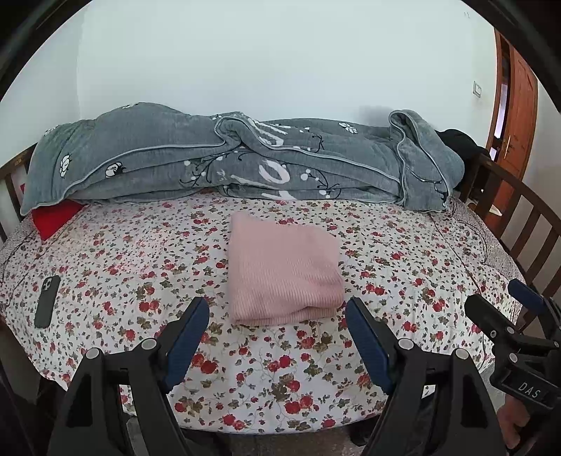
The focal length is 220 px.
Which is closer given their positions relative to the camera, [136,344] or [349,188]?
[136,344]

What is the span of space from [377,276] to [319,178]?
1.180 ft

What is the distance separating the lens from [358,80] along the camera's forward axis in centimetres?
70.6

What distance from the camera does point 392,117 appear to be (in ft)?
2.035

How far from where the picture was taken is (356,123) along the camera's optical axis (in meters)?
0.824

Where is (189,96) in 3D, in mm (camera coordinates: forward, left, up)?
(702, 372, 619)

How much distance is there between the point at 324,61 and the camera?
0.652 m

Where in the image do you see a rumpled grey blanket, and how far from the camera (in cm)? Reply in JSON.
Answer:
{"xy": [245, 164], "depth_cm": 59.2}

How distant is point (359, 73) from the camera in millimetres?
681

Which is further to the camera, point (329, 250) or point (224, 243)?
point (224, 243)

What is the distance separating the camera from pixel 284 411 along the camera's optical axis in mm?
244

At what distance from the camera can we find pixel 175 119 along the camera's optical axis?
56.9 centimetres

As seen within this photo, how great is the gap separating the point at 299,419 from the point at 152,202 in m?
0.704

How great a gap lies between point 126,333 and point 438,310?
58.6 cm

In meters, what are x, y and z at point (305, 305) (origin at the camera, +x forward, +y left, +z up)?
(0.312, -0.042, -0.094)

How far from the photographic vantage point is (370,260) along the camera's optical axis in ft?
1.487

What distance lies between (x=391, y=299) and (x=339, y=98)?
0.849m

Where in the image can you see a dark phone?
[47, 300]

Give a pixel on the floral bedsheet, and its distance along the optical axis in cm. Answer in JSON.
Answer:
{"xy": [140, 266], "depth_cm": 40.0}

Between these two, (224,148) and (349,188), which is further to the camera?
(349,188)
